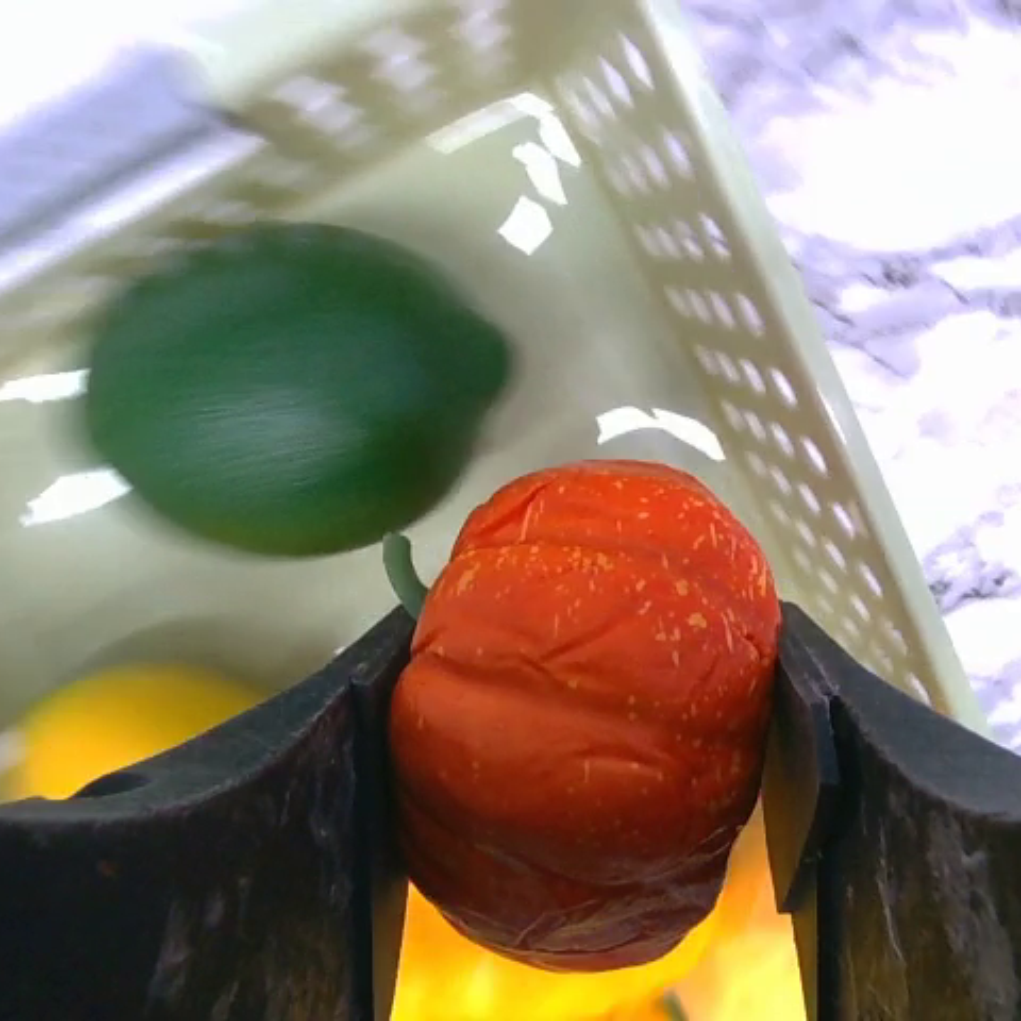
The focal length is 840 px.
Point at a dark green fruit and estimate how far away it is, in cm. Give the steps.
Position in the image: (292, 388)
Edge pixels: (206, 537), (364, 235)
Apparent span = √((364 − 206)² + (537 − 235)²) = 341 px
Physical span ≈ 6.9 cm
Depth = focal length × physical span ÷ apparent span = 840 × 6.9 ÷ 341 = 17.0 cm
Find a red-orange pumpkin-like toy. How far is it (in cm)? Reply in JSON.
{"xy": [583, 703], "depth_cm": 10.1}
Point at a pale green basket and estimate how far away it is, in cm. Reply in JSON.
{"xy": [715, 256], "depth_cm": 16.1}
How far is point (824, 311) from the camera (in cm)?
22.3
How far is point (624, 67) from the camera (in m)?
0.147
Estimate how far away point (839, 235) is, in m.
0.217
